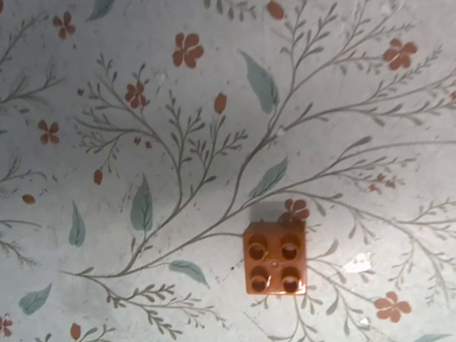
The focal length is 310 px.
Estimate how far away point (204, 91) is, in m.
0.162
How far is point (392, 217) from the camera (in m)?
0.163
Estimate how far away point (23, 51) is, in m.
0.169
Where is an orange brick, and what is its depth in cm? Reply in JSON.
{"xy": [276, 259], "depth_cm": 15.4}
